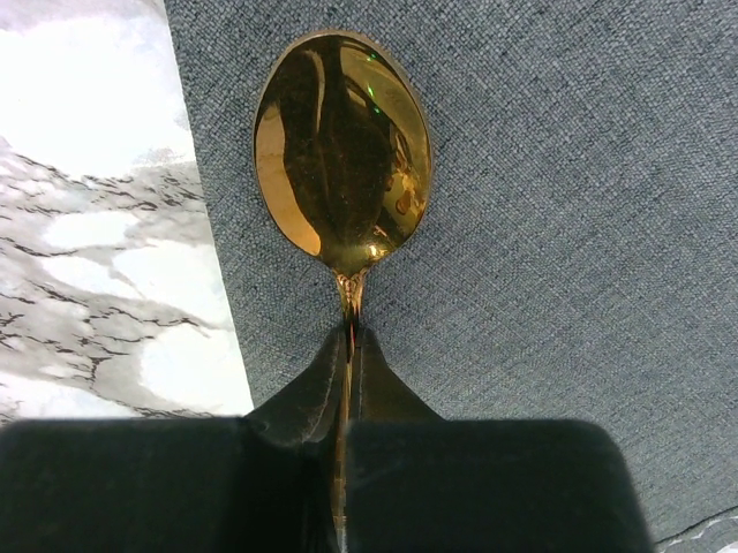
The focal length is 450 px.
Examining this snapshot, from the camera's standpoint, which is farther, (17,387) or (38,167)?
(17,387)

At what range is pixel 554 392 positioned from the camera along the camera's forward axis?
172 mm

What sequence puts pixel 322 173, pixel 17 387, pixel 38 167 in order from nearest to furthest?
pixel 322 173, pixel 38 167, pixel 17 387

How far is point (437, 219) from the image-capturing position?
13.1 centimetres

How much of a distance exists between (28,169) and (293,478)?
0.409ft

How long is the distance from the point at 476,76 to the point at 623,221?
6.4cm

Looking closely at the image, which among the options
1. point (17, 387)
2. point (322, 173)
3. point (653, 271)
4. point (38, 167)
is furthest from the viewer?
point (17, 387)

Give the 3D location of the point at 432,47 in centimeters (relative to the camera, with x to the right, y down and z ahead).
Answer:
(1.5, -5.5, 10.8)

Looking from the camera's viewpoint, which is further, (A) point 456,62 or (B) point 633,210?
(B) point 633,210

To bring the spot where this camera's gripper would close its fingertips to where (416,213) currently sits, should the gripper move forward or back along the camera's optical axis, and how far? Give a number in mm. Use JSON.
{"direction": "back", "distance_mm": 37}

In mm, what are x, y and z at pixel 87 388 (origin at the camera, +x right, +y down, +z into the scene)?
(-106, 41, 167)

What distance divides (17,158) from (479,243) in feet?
0.430

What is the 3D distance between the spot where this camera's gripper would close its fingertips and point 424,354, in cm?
2.7

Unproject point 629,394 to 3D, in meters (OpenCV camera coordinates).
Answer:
(0.100, 0.045, 0.174)

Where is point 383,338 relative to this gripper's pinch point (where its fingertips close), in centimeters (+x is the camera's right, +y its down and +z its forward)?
(1.0, 0.0, 0.5)

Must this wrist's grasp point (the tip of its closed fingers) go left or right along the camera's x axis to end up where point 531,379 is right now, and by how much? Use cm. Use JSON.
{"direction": "right", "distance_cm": 6.5}

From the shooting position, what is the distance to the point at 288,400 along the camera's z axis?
0.287 feet

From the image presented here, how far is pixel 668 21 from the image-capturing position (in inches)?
4.20

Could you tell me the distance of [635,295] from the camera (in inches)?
5.88

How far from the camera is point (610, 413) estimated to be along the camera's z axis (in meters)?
0.180

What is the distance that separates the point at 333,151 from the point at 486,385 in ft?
0.362

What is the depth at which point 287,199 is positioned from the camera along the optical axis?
0.106 meters

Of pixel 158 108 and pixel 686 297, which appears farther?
pixel 686 297

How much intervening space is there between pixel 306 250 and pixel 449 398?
0.295 ft

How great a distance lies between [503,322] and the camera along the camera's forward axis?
6.04 inches

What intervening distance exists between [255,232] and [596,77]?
9.8 cm

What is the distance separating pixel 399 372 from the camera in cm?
16.3
